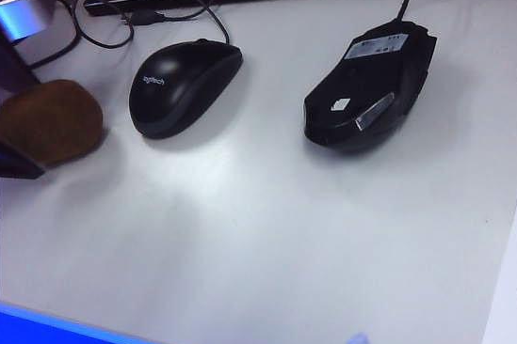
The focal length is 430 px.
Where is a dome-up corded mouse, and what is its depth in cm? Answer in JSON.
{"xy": [183, 85], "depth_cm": 31.4}
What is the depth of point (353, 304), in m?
0.226
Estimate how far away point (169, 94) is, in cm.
31.1
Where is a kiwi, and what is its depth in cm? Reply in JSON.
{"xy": [48, 122], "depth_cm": 30.6}
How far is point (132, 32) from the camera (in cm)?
42.6
